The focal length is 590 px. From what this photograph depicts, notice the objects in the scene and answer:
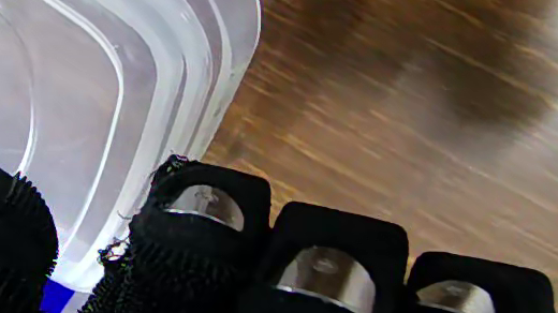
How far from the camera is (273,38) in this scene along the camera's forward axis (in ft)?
0.44

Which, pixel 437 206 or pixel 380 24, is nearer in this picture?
pixel 380 24

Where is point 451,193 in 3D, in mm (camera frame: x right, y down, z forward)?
(39, 8, 152)

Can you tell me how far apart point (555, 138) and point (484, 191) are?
0.02 meters

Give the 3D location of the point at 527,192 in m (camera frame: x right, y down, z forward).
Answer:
(0.052, 0.007, 0.145)

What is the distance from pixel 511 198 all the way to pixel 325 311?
72mm

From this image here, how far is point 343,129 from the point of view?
14.8 centimetres

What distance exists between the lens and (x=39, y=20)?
0.13 metres

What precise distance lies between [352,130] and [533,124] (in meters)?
0.04

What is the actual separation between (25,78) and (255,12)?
0.07 m

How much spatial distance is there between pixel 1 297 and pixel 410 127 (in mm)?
94

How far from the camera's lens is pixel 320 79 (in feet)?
0.46

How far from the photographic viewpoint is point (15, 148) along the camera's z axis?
17.1cm

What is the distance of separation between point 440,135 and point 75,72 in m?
0.09

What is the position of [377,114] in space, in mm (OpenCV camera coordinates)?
(21, -10, 142)

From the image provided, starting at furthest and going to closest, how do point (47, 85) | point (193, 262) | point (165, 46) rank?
point (47, 85) > point (165, 46) > point (193, 262)

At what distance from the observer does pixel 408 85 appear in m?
0.13

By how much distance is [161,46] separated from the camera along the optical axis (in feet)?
0.40

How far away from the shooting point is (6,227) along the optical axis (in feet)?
0.34

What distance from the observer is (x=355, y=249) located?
0.334 ft

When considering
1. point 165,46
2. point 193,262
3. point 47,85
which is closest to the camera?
point 193,262

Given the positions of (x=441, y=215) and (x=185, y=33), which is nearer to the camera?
(x=185, y=33)
